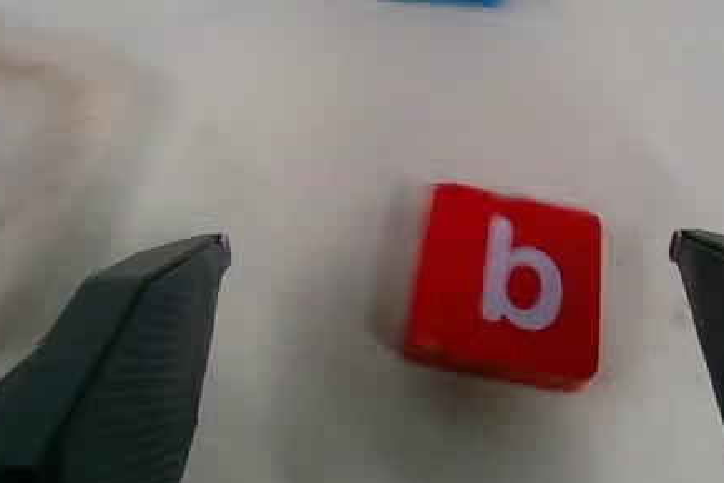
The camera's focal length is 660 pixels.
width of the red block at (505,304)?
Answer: 1.3 inches
